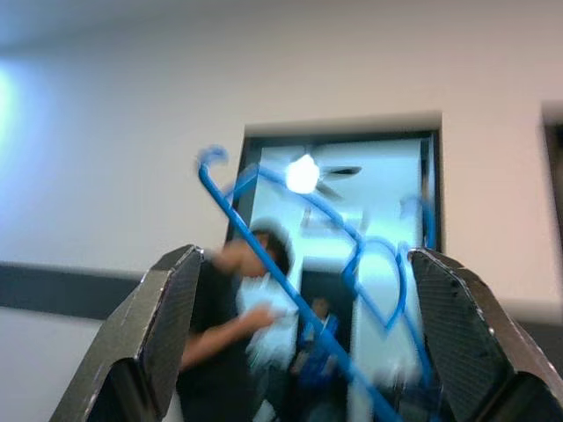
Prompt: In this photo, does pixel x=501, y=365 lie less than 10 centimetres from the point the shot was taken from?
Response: Yes

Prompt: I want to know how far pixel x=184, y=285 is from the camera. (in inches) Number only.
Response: 3.6

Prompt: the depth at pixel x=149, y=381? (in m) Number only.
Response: 0.071

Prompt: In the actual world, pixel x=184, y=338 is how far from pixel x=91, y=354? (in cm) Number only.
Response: 2.4

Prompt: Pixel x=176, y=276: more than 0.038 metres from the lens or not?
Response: Yes

